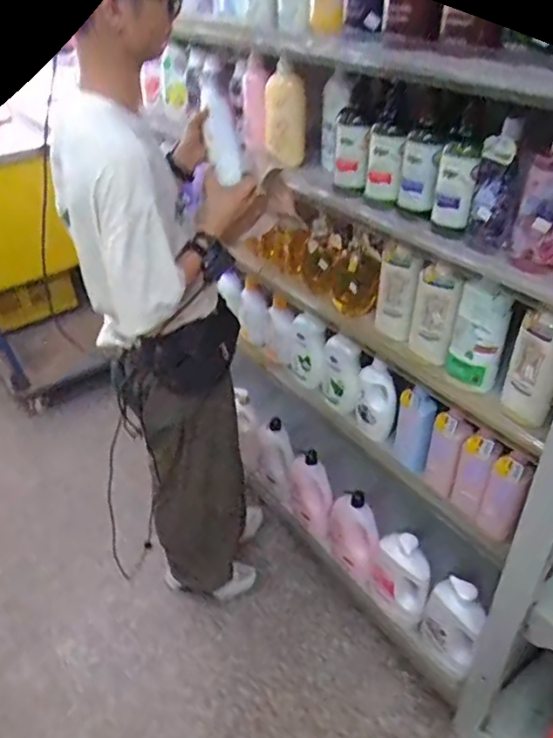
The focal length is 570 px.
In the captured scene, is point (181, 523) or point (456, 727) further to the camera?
point (181, 523)

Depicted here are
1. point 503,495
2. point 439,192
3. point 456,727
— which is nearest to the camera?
point 439,192

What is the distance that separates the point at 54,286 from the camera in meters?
2.236

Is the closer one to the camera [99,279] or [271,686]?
[99,279]

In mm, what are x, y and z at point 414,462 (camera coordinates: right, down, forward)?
(317, 215, 1318)

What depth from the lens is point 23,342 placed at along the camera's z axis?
2.398 meters

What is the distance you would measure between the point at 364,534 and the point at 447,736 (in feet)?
1.634

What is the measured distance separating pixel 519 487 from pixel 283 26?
3.372 ft

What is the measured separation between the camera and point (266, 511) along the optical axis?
1803 mm

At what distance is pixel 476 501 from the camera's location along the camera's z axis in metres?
1.200

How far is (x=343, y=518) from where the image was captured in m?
1.518

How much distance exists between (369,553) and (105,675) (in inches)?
30.94

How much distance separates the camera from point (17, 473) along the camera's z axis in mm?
2062

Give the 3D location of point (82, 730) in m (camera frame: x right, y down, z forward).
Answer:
(-0.492, 0.916, 1.454)

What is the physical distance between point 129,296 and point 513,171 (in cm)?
63.8

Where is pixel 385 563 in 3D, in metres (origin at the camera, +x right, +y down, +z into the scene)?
(0.269, 0.479, 1.411)

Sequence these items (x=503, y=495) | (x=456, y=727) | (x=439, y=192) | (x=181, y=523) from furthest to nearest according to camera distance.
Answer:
(x=181, y=523), (x=456, y=727), (x=503, y=495), (x=439, y=192)

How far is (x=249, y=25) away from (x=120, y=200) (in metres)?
0.601

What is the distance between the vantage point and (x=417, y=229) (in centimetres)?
104.1

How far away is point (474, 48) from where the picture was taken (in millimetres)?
985

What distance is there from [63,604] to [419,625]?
3.451 feet

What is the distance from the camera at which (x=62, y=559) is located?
73.44 inches

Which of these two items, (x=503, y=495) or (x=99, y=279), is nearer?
(x=99, y=279)
